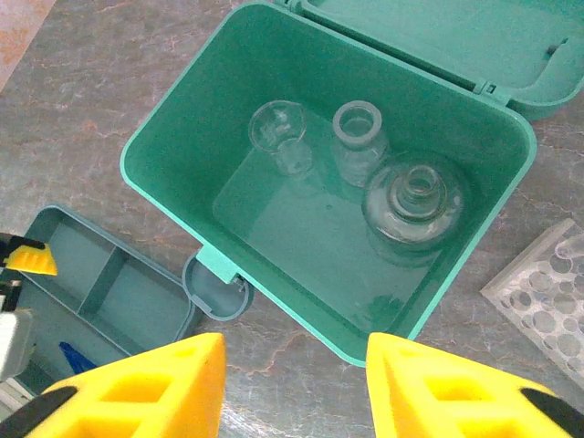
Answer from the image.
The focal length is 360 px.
lens-to-perforated rack at pixel <547, 284> distance (inches) = 9.6
lens-to-case at pixel <165, 137> distance (inches) = 10.1
lens-to-spot at pixel <353, 89> distance (inches) = 10.4
lens-to-spot at pixel <334, 110> distance (inches) = 12.8
